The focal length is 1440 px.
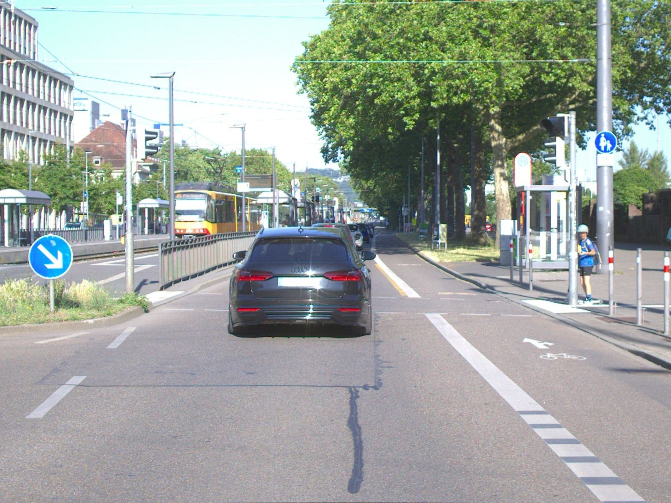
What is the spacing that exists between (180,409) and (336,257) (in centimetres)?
625

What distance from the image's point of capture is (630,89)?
2196 inches

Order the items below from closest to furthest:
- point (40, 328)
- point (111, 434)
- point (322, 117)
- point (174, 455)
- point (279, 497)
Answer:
point (279, 497)
point (174, 455)
point (111, 434)
point (40, 328)
point (322, 117)

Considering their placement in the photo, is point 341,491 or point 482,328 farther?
point 482,328

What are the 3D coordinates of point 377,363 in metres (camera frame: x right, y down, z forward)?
(0.46, 1.22, 15.80)

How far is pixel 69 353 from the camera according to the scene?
54.2 feet

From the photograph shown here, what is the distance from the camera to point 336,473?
355 inches

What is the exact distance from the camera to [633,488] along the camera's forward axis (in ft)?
28.1

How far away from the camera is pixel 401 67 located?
53.2m

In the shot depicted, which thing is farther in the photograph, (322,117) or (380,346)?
(322,117)

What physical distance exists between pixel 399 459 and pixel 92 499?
2.30 m

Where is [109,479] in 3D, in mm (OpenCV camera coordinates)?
(-1359, 1364, 8655)

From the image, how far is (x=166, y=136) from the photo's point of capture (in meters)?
26.0

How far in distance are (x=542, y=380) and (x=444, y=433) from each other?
3.79m

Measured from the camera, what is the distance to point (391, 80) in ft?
174

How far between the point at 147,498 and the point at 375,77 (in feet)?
156

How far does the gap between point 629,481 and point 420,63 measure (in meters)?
45.8

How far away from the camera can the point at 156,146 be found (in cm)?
2608

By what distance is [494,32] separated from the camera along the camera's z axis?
60.2 meters

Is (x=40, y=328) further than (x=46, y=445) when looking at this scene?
Yes

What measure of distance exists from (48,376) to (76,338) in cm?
419

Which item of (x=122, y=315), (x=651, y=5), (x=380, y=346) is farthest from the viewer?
(x=651, y=5)

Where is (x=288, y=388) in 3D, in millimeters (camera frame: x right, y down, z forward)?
(-437, 1269, 13392)
